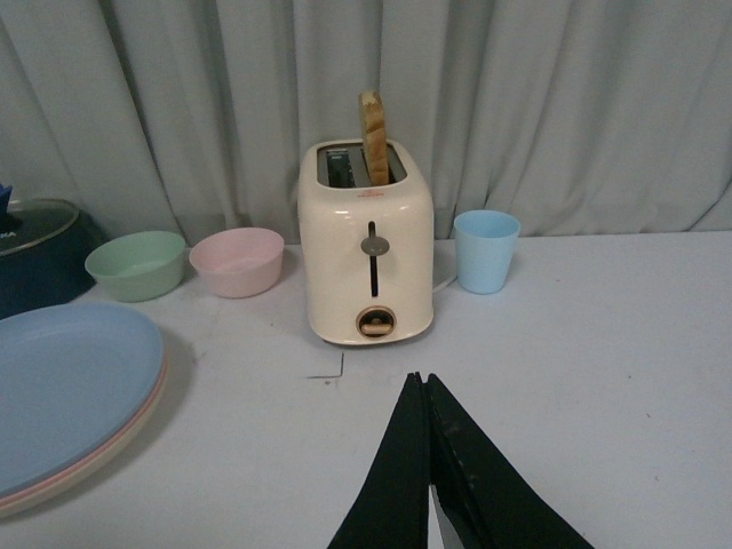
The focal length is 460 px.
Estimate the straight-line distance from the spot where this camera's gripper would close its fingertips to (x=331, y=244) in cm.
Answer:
31.5

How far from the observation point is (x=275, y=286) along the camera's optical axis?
1.893ft

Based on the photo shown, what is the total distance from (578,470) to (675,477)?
0.072m

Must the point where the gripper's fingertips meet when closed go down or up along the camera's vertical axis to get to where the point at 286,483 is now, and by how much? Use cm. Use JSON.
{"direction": "down", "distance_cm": 13.3}

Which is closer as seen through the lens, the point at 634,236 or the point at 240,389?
the point at 240,389

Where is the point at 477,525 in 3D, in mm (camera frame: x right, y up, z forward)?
(15, -34, 62)

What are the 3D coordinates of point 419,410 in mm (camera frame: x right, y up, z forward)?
(10, -24, 84)

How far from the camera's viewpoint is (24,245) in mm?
505

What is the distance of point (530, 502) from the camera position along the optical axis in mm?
63

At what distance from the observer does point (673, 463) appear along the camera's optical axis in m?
0.357

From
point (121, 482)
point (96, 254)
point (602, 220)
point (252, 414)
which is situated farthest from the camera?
point (602, 220)

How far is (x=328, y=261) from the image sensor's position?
417 millimetres

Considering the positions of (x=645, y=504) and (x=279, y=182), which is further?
(x=279, y=182)

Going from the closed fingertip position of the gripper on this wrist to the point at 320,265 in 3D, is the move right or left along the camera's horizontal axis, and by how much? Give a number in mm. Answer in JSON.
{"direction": "left", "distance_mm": 50}

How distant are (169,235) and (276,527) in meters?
0.424

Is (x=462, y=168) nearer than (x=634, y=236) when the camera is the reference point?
Yes

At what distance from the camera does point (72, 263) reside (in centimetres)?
55.8

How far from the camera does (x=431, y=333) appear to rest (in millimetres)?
493

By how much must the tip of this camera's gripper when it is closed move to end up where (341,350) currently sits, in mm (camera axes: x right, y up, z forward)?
(-34, -50, 370)

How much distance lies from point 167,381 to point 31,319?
7.11 inches

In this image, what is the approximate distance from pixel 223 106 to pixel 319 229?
24.9 centimetres

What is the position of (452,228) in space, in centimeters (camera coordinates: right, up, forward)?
(12.2, 7.4, 65.1)

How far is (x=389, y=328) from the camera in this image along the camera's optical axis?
0.438 metres

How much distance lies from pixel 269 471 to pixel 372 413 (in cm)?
9.9

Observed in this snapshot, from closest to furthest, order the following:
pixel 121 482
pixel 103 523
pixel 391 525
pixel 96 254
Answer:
pixel 391 525
pixel 103 523
pixel 121 482
pixel 96 254

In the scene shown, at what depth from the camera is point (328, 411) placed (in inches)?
15.93

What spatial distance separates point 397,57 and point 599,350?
1.243 ft
